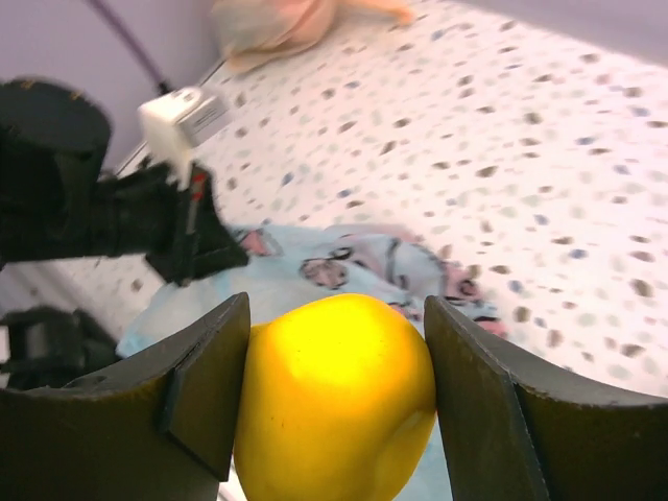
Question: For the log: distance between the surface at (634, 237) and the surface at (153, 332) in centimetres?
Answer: 51.7 cm

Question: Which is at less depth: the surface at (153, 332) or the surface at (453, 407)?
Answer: the surface at (453, 407)

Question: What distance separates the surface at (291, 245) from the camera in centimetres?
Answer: 38.1 cm

